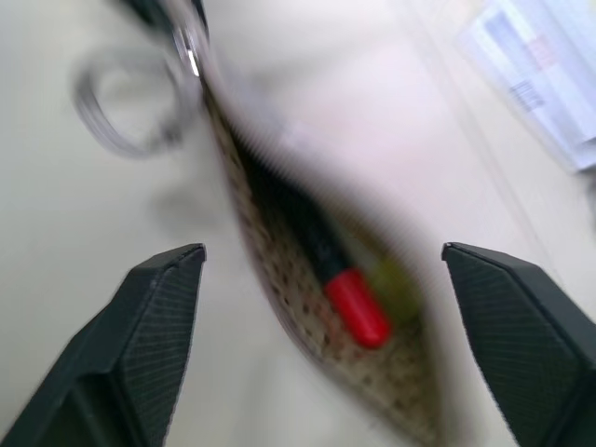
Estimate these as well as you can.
Comparing how far the spot at pixel [342, 279] and the spot at pixel [512, 81] are from the camera, the nearer is the spot at pixel [342, 279].
The red marker at [349, 297] has a depth from the camera of 8.0 inches.
Of the spot at pixel [260, 361] and the spot at pixel [126, 423], the one farther from the camera is the spot at pixel [260, 361].
The spot at pixel [340, 390] lies at roughly 7.7 inches from the camera.
A straight line from the red marker at [349, 297] to the spot at pixel [342, 279] would be 0.4 inches long.
The real-world distance between the spot at pixel [340, 390] and the spot at pixel [105, 336] is approximately 6.5 inches.
